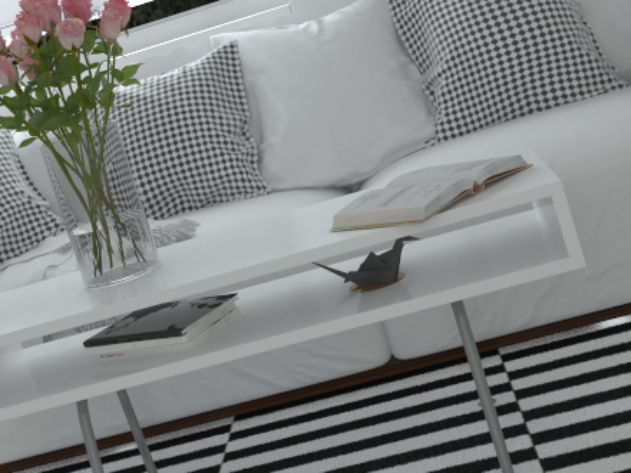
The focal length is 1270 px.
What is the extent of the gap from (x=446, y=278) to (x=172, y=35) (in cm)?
201

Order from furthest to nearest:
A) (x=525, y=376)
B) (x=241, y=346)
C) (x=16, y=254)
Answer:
(x=16, y=254) → (x=525, y=376) → (x=241, y=346)

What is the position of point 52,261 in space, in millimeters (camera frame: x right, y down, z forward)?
(-669, 66, 3211)

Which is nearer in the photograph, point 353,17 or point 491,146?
point 491,146

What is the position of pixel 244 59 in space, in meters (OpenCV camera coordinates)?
(-0.20, -0.51, 3.64)

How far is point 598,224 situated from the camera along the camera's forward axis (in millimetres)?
2994

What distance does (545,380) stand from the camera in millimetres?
2852

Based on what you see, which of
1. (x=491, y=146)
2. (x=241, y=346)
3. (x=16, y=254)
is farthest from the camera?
(x=16, y=254)

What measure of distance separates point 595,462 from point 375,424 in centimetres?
61

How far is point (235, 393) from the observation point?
10.2ft

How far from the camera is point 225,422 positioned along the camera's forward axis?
3179 millimetres

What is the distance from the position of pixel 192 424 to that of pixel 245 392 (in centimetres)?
17

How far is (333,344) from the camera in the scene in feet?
10.1

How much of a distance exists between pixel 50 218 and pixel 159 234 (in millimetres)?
512

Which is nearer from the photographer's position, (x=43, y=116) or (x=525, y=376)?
(x=43, y=116)

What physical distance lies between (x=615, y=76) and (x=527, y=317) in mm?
774

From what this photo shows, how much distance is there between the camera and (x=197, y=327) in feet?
8.10

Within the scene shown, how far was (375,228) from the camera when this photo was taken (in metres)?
2.33

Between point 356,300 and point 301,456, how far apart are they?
0.53 metres

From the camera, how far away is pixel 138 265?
2.52 m

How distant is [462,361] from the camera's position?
10.2 ft

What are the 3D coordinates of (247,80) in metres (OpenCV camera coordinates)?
(-0.19, -0.44, 3.62)

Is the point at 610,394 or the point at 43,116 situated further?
the point at 610,394
